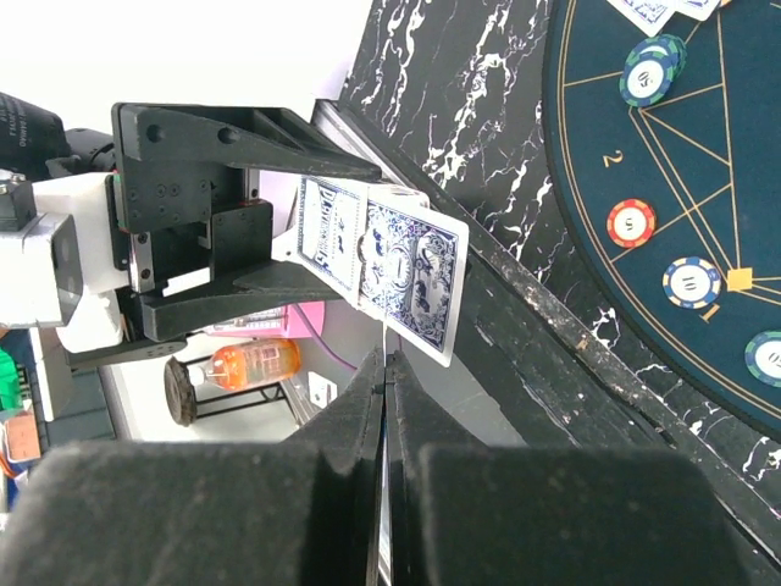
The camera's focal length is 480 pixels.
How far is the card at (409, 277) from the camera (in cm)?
22.7
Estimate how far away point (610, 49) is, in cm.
40.3
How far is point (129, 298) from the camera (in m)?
0.270
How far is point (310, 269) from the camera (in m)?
0.302
